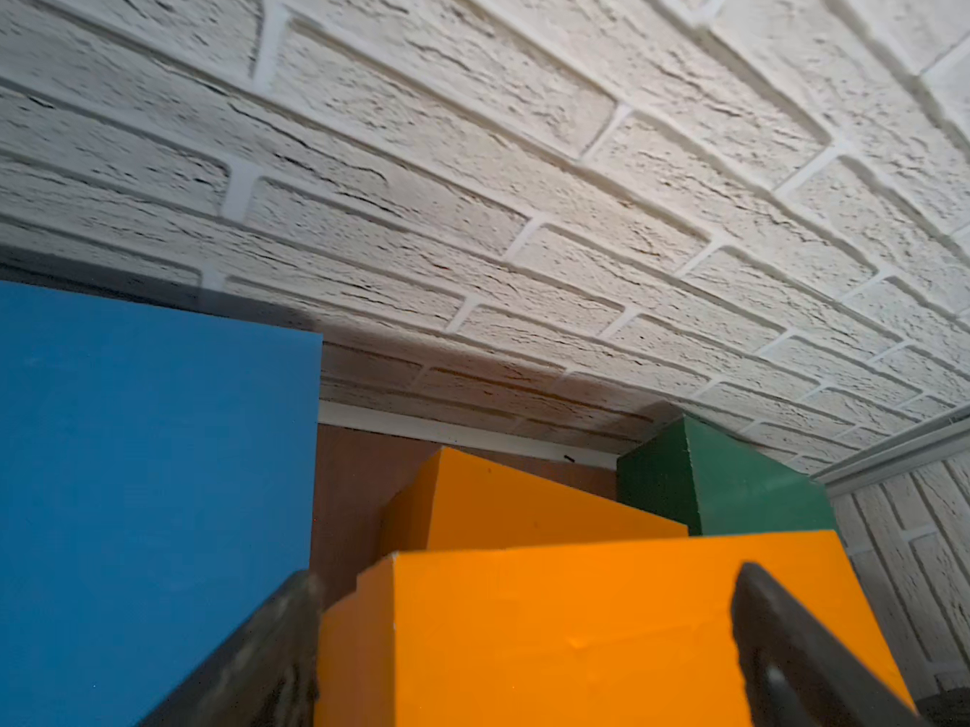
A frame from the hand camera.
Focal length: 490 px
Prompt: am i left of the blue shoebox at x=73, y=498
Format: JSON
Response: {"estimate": false}

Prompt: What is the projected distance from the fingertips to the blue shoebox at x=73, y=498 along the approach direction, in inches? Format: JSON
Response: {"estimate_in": 4.1}

